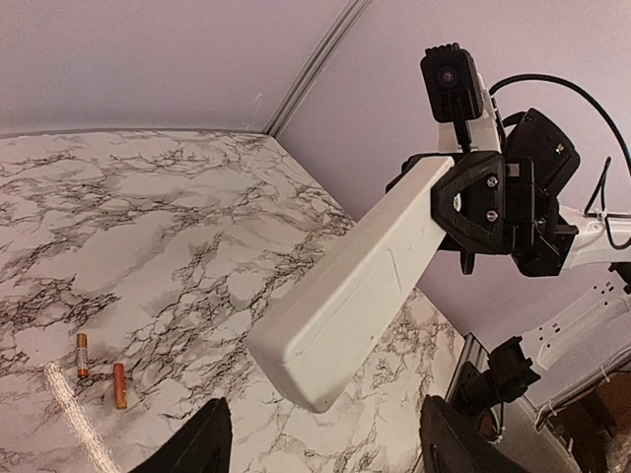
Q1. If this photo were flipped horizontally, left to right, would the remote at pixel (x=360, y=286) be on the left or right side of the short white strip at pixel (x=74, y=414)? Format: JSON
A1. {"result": "left"}

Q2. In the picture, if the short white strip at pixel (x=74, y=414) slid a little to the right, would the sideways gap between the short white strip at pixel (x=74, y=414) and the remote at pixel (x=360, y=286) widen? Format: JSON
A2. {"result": "no"}

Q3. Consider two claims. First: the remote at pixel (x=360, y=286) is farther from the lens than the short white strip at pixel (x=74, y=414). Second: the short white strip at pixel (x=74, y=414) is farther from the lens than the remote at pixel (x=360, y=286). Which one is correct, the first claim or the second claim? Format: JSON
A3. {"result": "the second claim"}

